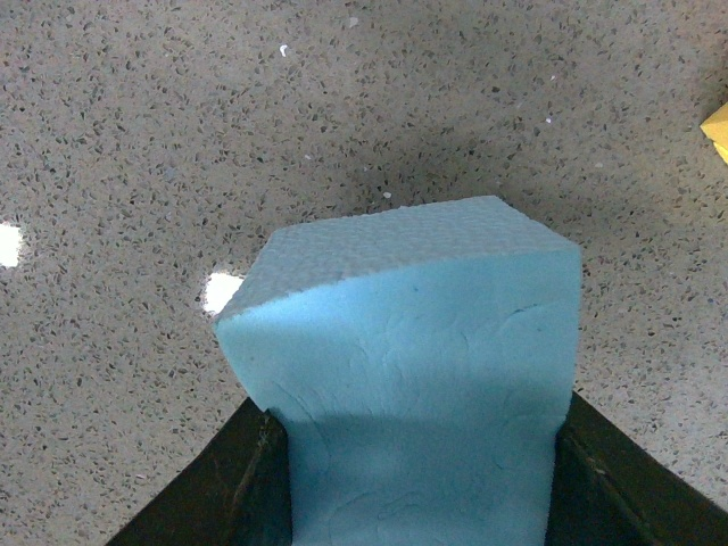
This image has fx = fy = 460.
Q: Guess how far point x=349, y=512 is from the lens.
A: 3.1in
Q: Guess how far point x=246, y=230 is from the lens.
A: 7.6in
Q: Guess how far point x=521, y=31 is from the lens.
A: 7.2in
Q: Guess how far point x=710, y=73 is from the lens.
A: 7.4in
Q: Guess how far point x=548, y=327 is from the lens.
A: 2.9in
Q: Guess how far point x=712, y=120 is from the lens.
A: 7.3in
